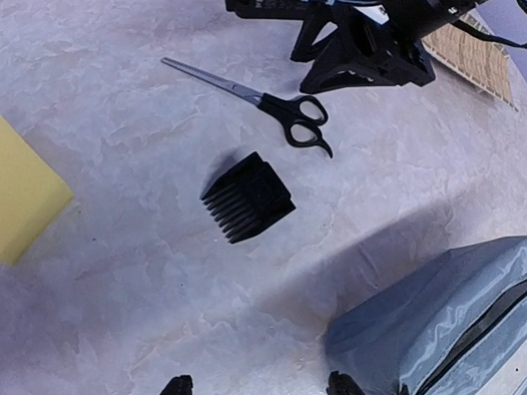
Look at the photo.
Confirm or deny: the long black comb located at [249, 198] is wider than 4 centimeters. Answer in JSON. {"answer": true}
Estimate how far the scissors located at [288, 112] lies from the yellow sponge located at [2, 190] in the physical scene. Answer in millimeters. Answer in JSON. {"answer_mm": 228}
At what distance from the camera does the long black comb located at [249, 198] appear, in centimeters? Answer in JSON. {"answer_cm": 25.3}
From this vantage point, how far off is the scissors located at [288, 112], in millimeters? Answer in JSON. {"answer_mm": 289}
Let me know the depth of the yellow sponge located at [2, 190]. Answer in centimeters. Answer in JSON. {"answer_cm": 19.0}
